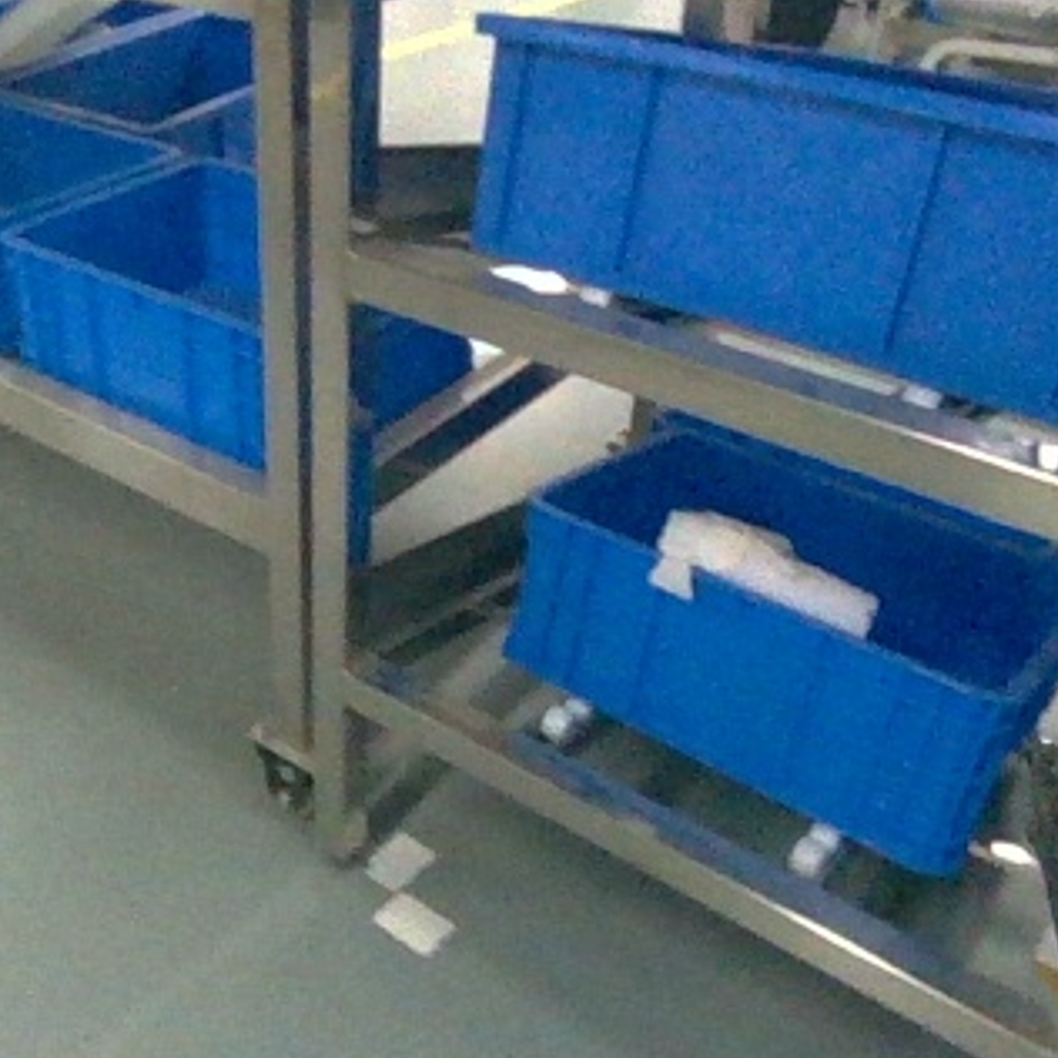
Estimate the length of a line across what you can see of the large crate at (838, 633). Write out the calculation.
True size ≈ 42.9 cm
Edges: (554, 490), (1029, 730)
Apparent size = sqrt((1029 - 554)^2 + (730 - 490)^2) = 532 px
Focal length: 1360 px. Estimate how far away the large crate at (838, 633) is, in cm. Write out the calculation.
Distance from the camera = focal length * true size / apparent size = 1360 * 42.9 / 532 = 109.7 cm
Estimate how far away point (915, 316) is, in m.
0.823
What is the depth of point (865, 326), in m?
0.843
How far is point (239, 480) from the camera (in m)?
1.306
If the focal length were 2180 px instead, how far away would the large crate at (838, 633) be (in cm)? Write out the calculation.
Distance from the camera = focal length * true size / apparent size = 2180 * 42.9 / 532 = 175.8 cm
